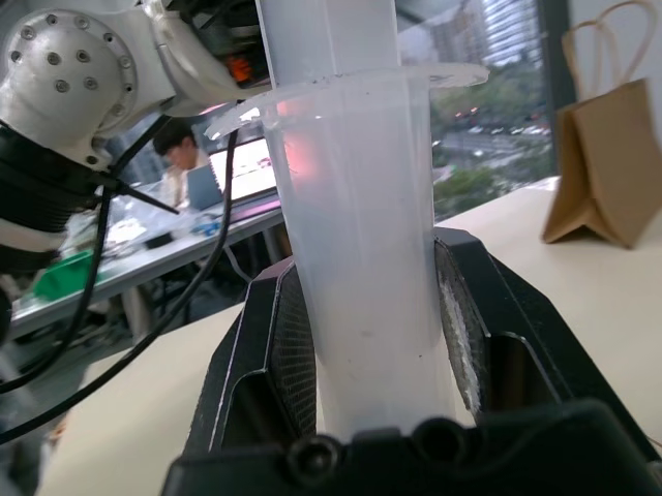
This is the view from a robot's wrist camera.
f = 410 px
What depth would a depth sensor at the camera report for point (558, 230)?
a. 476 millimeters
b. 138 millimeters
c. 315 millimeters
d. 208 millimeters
a. 476 millimeters
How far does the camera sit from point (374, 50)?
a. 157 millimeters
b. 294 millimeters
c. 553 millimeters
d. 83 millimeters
d. 83 millimeters
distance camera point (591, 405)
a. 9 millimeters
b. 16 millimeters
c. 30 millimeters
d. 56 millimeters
d. 56 millimeters
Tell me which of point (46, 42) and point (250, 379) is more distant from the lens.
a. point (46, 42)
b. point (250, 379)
a. point (46, 42)
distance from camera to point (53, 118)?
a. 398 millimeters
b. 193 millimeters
b. 193 millimeters
